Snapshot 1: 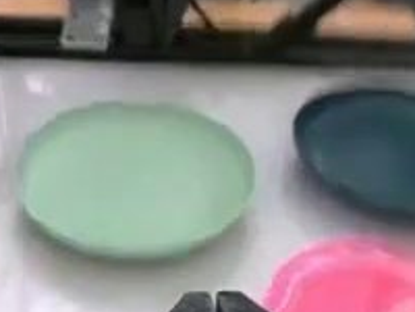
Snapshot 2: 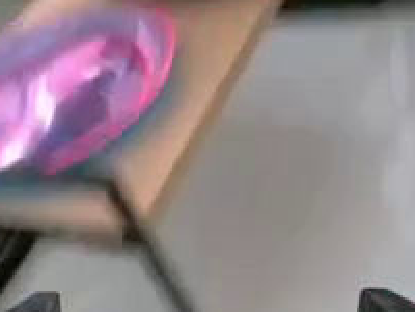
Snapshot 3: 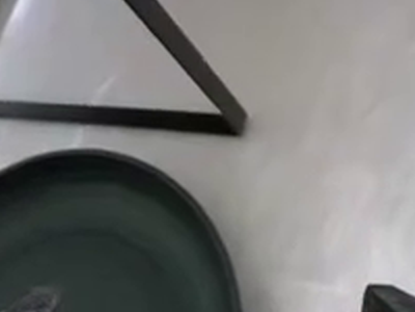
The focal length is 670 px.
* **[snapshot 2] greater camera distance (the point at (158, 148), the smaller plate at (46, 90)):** The smaller plate at (46, 90)
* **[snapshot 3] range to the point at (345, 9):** 12.9 inches
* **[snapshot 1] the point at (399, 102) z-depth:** 26.4 inches
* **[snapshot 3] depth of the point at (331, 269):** 10.6 inches
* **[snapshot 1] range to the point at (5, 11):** 29.9 inches
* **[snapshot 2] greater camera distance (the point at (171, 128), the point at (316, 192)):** The point at (316, 192)
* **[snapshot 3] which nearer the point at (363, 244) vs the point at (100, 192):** The point at (363, 244)
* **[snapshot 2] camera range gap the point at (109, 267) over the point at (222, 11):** 2.8 inches
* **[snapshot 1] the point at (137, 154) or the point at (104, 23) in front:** The point at (137, 154)
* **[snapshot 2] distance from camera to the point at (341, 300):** 16.4 inches
